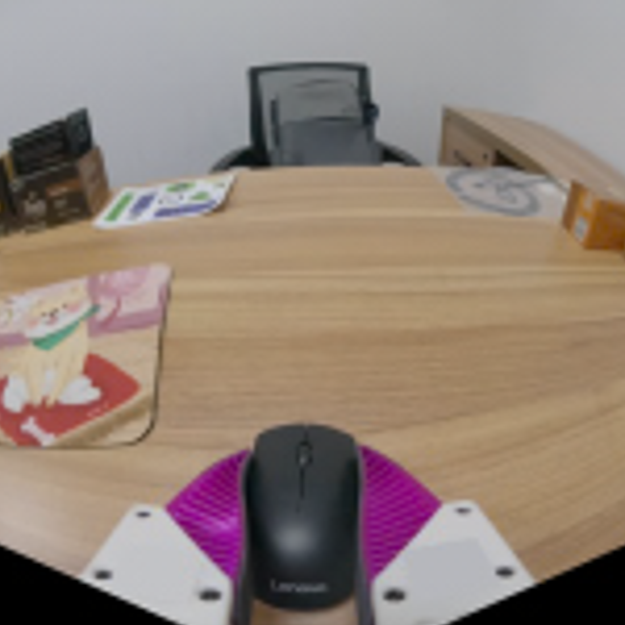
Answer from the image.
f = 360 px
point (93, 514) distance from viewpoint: 17 centimetres
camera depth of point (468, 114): 102 centimetres
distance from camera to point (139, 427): 22 centimetres
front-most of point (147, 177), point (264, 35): Point (264, 35)
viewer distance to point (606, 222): 36 centimetres
